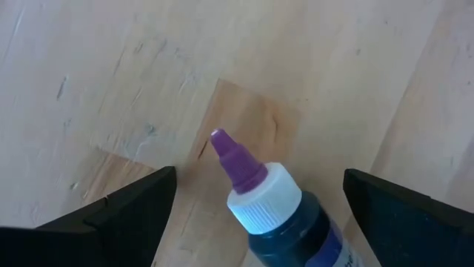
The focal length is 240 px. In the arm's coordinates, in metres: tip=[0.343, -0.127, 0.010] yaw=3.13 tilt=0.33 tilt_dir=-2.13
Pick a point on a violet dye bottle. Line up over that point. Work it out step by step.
Violet dye bottle: at (285, 215)
Where the gripper would land: (261, 177)
Offset right in the image ≈ 0.002 m
Offset up in the image ≈ -0.007 m
Image right, in the arm's axes = (cos(yaw), sin(yaw)) = (cos(3.13), sin(3.13)) = (-1.000, 0.012)
Image up, in the arm's axes = (-sin(yaw), cos(yaw)) = (-0.012, -1.000)
Move = offset right · image right + offset up · image up = 0.002 · (-1.000, 0.012) + (-0.007) · (-0.012, -1.000) = (-0.002, 0.007) m
Target = tip + move = (0.343, -0.127) + (-0.002, 0.007) = (0.341, -0.120) m
Distance to move = √((-0.002)² + 0.007²) = 0.007 m
Lined up to begin with (within 0.02 m)? 0.007 < 0.02, so yes
